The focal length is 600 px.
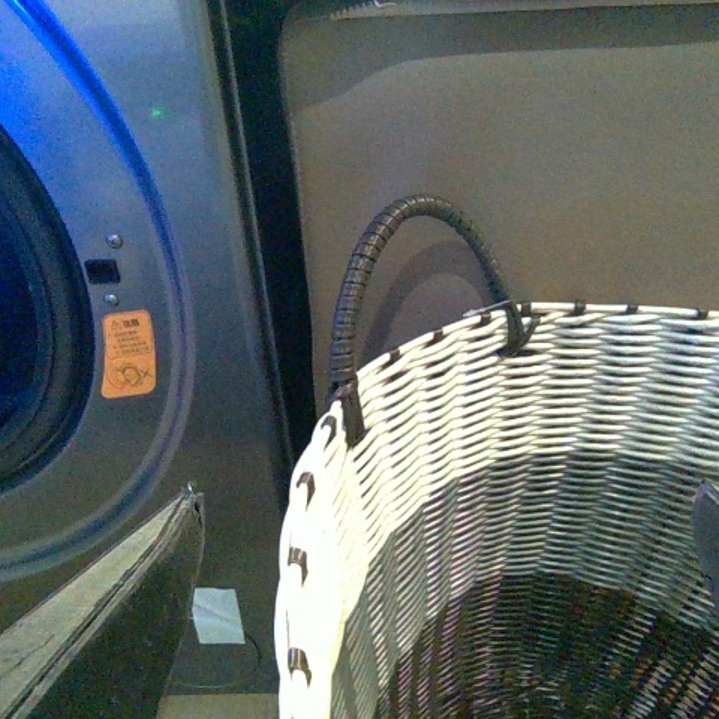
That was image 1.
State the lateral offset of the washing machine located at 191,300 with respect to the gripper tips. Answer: left by 12.7 cm
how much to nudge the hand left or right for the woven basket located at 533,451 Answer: right by 9.9 cm
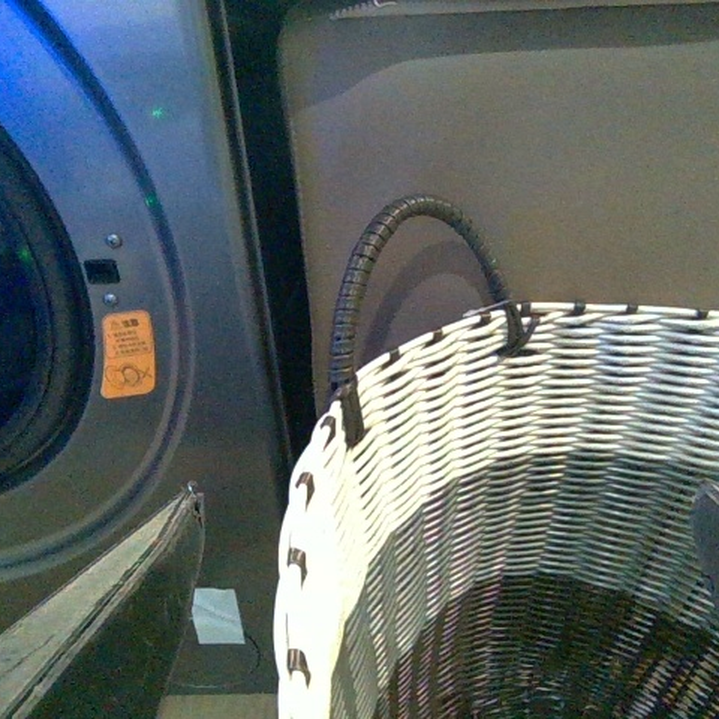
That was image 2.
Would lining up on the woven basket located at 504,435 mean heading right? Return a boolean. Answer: true
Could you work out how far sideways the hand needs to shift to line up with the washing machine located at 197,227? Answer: left by 11.5 cm
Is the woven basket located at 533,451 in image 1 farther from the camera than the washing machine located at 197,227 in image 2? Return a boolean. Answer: true
